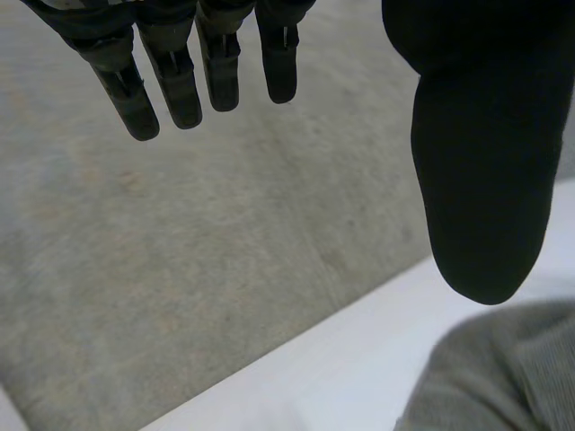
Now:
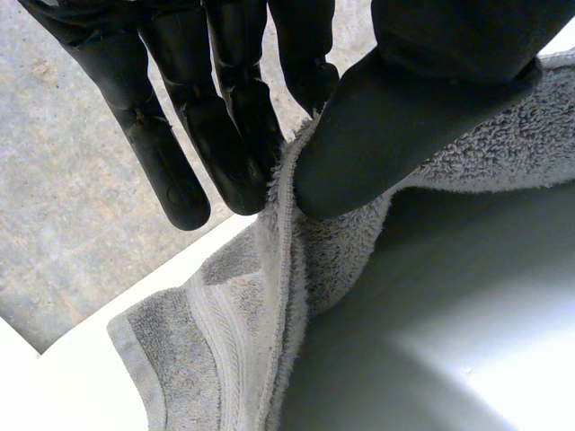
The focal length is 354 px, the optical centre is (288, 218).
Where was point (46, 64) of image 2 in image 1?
[134, 175]
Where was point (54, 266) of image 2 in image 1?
[98, 379]
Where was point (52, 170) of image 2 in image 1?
[118, 278]
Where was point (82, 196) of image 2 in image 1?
[141, 307]
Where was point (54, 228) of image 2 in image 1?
[107, 338]
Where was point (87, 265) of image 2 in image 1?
[132, 381]
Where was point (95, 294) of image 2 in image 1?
[135, 414]
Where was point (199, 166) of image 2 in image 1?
[264, 285]
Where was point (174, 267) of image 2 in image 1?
[224, 396]
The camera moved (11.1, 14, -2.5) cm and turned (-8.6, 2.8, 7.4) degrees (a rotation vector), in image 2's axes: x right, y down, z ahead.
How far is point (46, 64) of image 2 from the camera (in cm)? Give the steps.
Match in image 1: (134, 175)
Lens distortion: small
With the camera's turn undone = (134, 175) rotated by (8.6, -2.8, -7.4) degrees = (101, 141)
Parallax in y = 141 - 64 = 77 px
Pixels from centre = 141 - 218 = -77 px
Depth = (focal length * move down - pixels from centre * move ahead) / parallax = (354 * 14 - (-77) * (-2.5)) / 77 = (4956 - 192.5) / 77 = 4763.5 / 77 = 61.9 cm
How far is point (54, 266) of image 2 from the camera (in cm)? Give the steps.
Match in image 1: (98, 379)
Lens distortion: small
With the camera's turn undone = (98, 379) rotated by (8.6, -2.8, -7.4) degrees = (106, 345)
Parallax in y = 345 - 266 = 79 px
Pixels from centre = 345 - 218 = 127 px
Depth = (focal length * move down - pixels from centre * move ahead) / parallax = (354 * 14 - 127 * (-2.5)) / 79 = (4956 - (-317.5)) / 79 = 5273.5 / 79 = 66.8 cm
